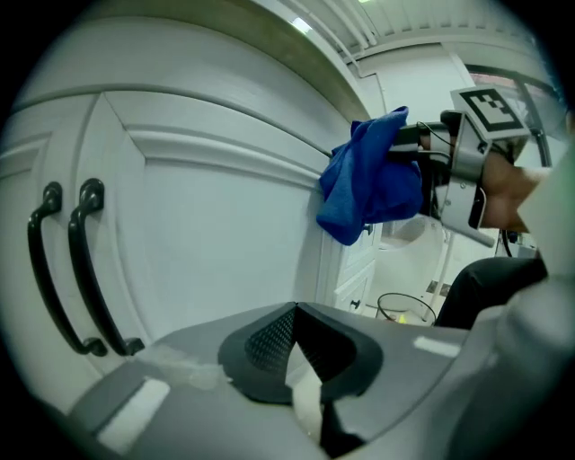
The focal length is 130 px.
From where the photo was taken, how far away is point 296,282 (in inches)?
6.59

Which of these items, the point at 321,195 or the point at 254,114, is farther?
the point at 321,195

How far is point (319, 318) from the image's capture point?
76mm

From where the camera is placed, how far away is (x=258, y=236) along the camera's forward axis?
0.401ft

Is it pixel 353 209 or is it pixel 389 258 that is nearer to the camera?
pixel 353 209

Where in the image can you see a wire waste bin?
[404, 310]

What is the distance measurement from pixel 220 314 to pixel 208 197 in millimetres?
101

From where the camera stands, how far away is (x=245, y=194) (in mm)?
108

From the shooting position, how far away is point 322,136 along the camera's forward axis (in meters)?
0.156

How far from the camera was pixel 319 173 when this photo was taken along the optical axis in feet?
0.525

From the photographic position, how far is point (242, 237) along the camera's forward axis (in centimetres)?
11.2

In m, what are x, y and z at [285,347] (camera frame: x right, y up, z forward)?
(-0.005, -0.081, 0.080)

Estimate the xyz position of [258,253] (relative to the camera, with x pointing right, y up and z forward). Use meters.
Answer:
(-0.032, -0.019, 0.125)

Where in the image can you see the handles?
(75,266)

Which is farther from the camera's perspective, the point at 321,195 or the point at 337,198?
the point at 321,195

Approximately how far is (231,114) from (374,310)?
99.2 cm

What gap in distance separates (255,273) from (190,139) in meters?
0.121

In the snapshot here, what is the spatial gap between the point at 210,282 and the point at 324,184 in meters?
0.159

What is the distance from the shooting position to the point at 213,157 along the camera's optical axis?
0.082 meters

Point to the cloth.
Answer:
(367,180)
